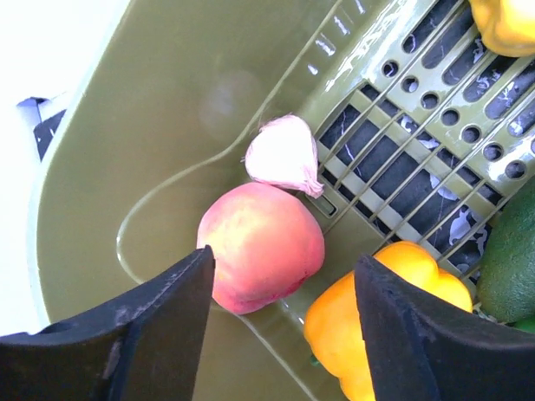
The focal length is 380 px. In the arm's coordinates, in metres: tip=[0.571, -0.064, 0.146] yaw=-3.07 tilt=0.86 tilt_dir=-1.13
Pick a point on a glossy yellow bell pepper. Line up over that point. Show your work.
Glossy yellow bell pepper: pixel (333, 335)
Going straight down, the gripper lands at: (350, 225)
Offset right in the image ≈ 0.009 m, after correcting for the viewing angle (in raw pixels, the point is left of the landing spot)
Offset up in the image ≈ -0.048 m
Image right, in the arm's axes = (cos(yaw), sin(yaw)) = (cos(-3.07), sin(-3.07)) = (-0.997, -0.072)
Image up, in the arm's axes = (-sin(yaw), cos(yaw)) = (0.072, -0.997)
Move = offset right * image right + offset up * image up = 0.009 * (-0.997, -0.072) + (-0.048) * (0.072, -0.997) = (-0.012, 0.047) m
Target = tip + move = (0.571, -0.064) + (-0.012, 0.047) = (0.559, -0.017) m
Length of the move = sqrt((-0.012)^2 + 0.047^2) = 0.049 m
Already lined up (within 0.02 m)? 0.049 >= 0.02, so no
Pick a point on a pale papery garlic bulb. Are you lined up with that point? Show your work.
Pale papery garlic bulb: pixel (279, 159)
Going straight down, the gripper lands at: (350, 225)
Offset right in the image ≈ -0.032 m
Offset up in the image ≈ 0.042 m
Image right, in the arm's axes = (cos(yaw), sin(yaw)) = (cos(-3.07), sin(-3.07)) = (-0.997, -0.072)
Image up, in the arm's axes = (-sin(yaw), cos(yaw)) = (0.072, -0.997)
Move = offset right * image right + offset up * image up = -0.032 * (-0.997, -0.072) + 0.042 * (0.072, -0.997) = (0.035, -0.040) m
Target = tip + move = (0.571, -0.064) + (0.035, -0.040) = (0.606, -0.104) m
Length of the move = sqrt(0.035^2 + (-0.040)^2) = 0.053 m
Lined up (within 0.02 m)? 0.053 >= 0.02, so no
